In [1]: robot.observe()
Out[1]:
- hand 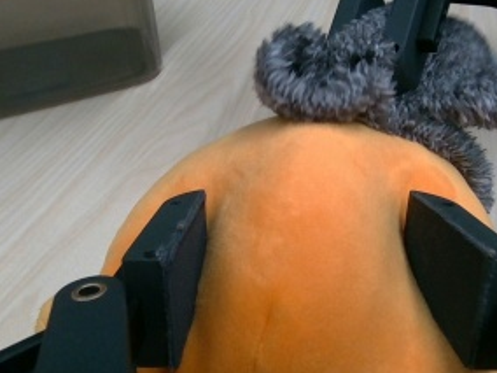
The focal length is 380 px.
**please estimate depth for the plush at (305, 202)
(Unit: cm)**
The camera is 8.3 cm from the plush at (305, 202).

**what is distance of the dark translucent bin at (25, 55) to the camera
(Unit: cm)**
Depth: 27.2 cm.

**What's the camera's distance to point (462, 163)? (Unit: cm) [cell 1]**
About 11.3 cm from the camera.

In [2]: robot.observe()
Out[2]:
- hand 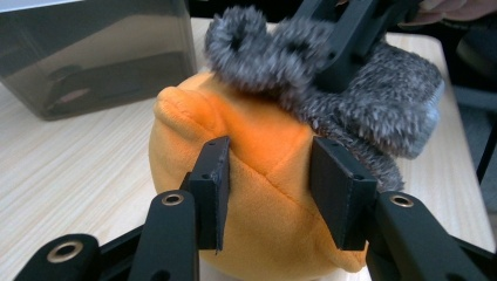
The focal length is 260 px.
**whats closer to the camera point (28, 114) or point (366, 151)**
Going with point (366, 151).

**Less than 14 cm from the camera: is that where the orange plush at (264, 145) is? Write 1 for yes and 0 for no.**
1

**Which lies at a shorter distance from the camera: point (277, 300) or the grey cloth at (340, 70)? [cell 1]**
Going with point (277, 300).

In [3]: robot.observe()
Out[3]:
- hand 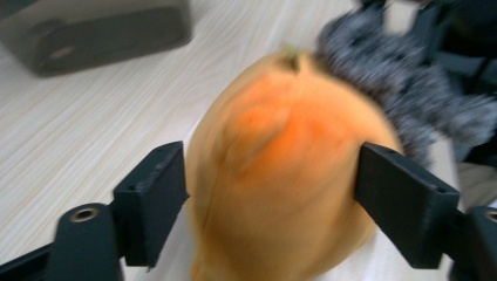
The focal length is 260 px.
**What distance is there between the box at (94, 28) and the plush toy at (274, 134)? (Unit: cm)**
Roughly 26.9 cm.

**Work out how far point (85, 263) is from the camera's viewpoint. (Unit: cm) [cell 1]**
Depth: 19.9 cm.

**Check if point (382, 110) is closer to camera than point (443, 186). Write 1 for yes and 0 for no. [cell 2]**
1

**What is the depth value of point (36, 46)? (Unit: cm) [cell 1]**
27.1 cm.

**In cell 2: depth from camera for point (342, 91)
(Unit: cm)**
Looks like 10.4 cm.

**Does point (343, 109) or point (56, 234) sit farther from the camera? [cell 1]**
Point (56, 234) is further.

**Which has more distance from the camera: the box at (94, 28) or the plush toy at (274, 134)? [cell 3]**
The box, by depth.

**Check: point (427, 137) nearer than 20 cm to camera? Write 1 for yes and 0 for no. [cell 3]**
1

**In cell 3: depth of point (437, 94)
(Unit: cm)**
It's roughly 11.7 cm from the lens.

